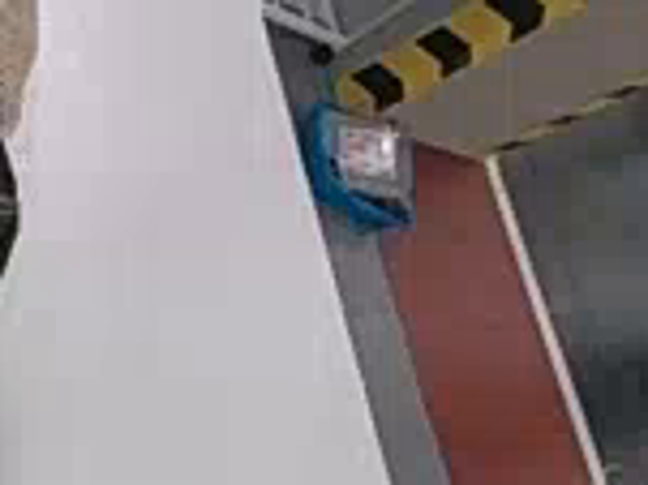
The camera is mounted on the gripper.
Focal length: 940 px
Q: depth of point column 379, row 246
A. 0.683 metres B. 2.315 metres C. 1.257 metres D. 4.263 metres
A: B
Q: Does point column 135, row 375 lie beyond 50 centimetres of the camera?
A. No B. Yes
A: A
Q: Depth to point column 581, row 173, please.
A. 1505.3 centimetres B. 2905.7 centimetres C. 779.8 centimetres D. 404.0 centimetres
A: D
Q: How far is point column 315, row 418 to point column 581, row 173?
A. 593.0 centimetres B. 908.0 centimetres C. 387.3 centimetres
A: C
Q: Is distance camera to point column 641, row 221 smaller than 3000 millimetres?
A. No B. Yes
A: A
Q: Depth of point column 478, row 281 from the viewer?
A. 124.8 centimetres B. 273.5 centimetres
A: B
